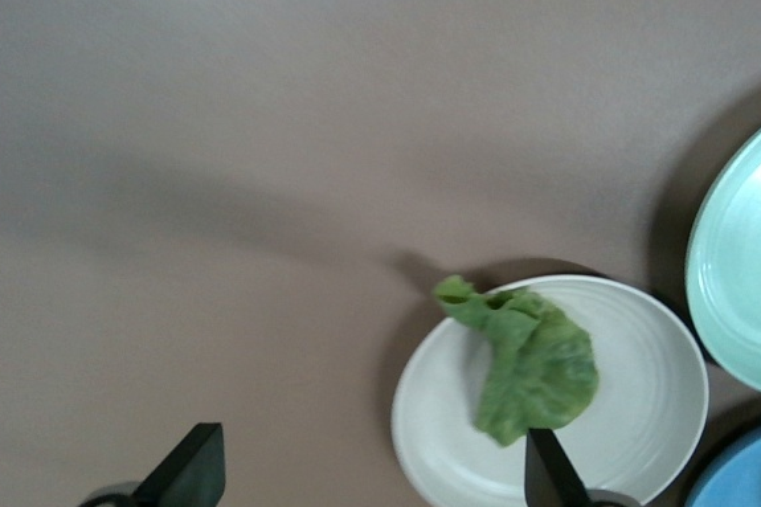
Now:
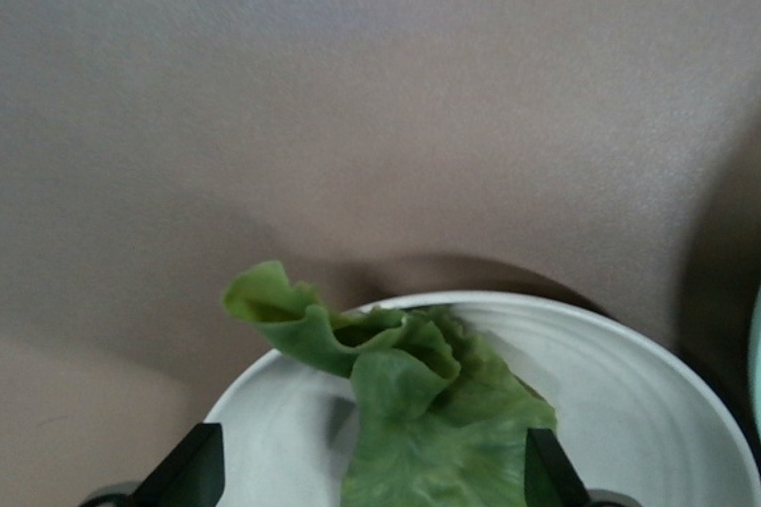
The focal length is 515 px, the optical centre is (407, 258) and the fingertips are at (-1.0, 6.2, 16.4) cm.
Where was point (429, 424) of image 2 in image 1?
[525, 351]
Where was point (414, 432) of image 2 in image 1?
[518, 356]
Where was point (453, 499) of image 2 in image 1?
[539, 394]
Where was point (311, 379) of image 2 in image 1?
[457, 334]
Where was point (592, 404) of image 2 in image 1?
[609, 329]
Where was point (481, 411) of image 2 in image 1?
[551, 339]
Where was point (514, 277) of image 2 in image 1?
[558, 265]
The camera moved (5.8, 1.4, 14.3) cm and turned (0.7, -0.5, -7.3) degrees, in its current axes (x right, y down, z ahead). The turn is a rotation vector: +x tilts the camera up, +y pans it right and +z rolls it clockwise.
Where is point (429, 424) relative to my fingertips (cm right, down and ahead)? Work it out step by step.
In image 1: (525, 351)
Lens distortion: small
Corrected for the turn = (525, 351) rotated by (-0.7, 0.5, 7.3) degrees = (517, 372)
Shift in x = 517 - 429 = 88 px
Pixels from centre = 517 - 407 = 110 px
Depth = (focal length * move right - pixels from centre * move ahead) / shift = (515 * 5.8 - 110 * 14.3) / 88 = (2987 - 1573) / 88 = 1414 / 88 = 16.1 cm
Right of the camera = (x - centre x) * depth / focal length = (429 - 407) * 16.1 / 515 = 0.7 cm
Down from the camera = (y - centre y) * depth / focal length = (424 - 258) * 16.1 / 515 = 5.2 cm
From the fingertips = (right, down, depth) - fingertips = (0.7, 5.2, 16.1) - (-1.0, 6.2, 16.4) = (1.7, -1.0, -0.3) cm
Between the fingers? yes
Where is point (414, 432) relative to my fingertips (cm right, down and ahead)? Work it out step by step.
In image 1: (518, 356)
Lens distortion: small
Corrected for the turn = (518, 356) rotated by (-0.7, 0.5, 7.3) degrees = (509, 376)
Shift in x = 509 - 414 = 95 px
Pixels from centre = 509 - 407 = 102 px
Depth = (focal length * move right - pixels from centre * move ahead) / shift = (515 * 5.8 - 102 * 14.3) / 95 = (2987 - 1458.6) / 95 = 1528.4 / 95 = 16.1 cm
Right of the camera = (x - centre x) * depth / focal length = (414 - 407) * 16.1 / 515 = 0.2 cm
Down from the camera = (y - centre y) * depth / focal length = (432 - 258) * 16.1 / 515 = 5.4 cm
From the fingertips = (right, down, depth) - fingertips = (0.2, 5.4, 16.1) - (-1.0, 6.2, 16.4) = (1.2, -0.8, -0.3) cm
Between the fingers? yes
